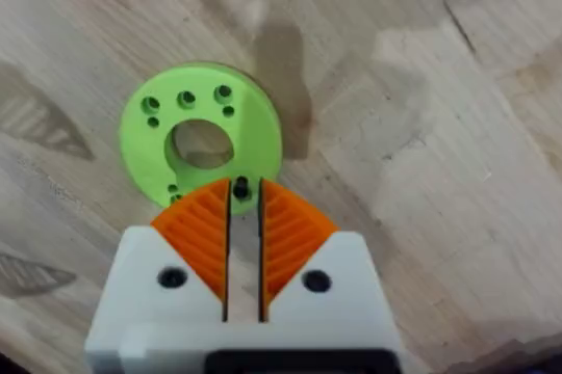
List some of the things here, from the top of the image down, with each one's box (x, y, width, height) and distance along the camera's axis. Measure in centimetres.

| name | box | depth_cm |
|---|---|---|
| green plastic ring | [119, 62, 163, 152] | 19.4 |
| black screw | [157, 267, 30, 22] | 11.3 |
| black screw | [302, 270, 30, 23] | 11.2 |

